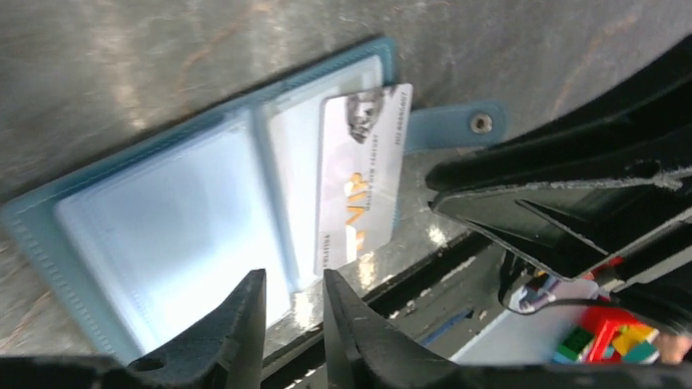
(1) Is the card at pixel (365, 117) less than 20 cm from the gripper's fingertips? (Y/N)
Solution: Y
